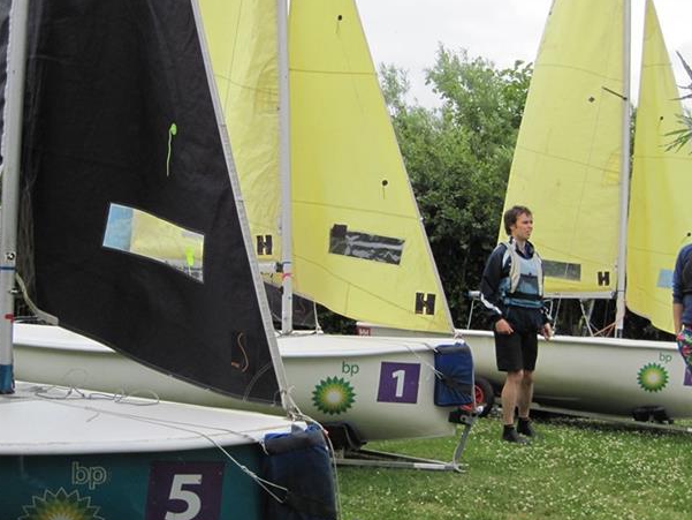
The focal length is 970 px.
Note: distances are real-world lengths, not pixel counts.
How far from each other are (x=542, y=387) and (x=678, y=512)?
352 cm

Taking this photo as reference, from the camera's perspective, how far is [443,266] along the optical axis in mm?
15542

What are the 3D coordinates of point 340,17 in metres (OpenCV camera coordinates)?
(-0.04, -1.83, 7.35)

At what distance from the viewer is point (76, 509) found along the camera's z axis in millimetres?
2764

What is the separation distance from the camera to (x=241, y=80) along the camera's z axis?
23.2ft

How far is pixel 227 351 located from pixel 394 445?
12.8ft

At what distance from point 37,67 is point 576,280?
7.24 metres

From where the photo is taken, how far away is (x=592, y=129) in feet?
32.6

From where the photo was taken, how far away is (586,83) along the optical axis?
10042 millimetres

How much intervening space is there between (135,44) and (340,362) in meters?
2.59

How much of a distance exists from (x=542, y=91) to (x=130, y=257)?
7619 mm

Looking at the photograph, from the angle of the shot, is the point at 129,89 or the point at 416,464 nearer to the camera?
the point at 129,89

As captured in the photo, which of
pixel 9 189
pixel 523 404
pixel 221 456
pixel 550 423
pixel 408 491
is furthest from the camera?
pixel 550 423

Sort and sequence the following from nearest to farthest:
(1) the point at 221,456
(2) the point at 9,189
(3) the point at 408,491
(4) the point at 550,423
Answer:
(1) the point at 221,456 → (2) the point at 9,189 → (3) the point at 408,491 → (4) the point at 550,423

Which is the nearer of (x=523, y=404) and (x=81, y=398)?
(x=81, y=398)

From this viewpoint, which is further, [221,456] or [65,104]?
[65,104]

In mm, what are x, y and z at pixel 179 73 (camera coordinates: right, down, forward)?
(-602, -672, 3482)

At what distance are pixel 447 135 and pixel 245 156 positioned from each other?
36.8ft

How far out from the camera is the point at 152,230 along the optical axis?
344 cm

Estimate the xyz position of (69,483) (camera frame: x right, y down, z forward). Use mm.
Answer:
(-781, 632, 2737)

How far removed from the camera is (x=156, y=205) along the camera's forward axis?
3458 millimetres

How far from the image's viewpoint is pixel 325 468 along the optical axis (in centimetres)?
299

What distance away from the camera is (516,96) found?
21135mm
